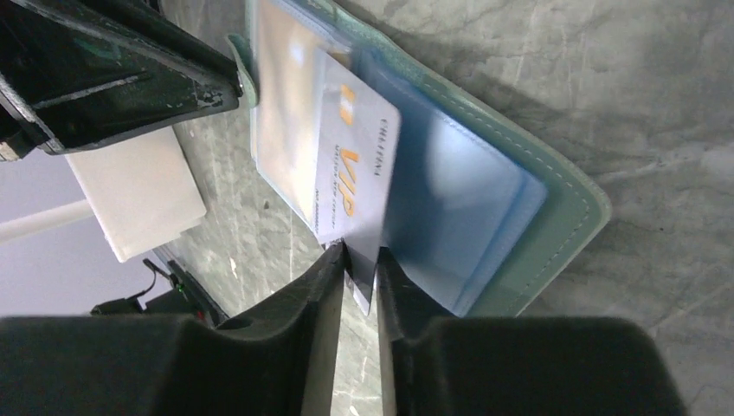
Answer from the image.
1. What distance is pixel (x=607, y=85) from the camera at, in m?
0.078 m, roughly.
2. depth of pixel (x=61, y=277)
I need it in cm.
Looks like 70.8 cm.
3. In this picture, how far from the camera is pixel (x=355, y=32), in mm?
Depth: 125 mm.
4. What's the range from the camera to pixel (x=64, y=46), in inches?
Roughly 5.9 in from the viewpoint.
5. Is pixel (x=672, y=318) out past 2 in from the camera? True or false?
true
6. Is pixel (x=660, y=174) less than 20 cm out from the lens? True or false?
true
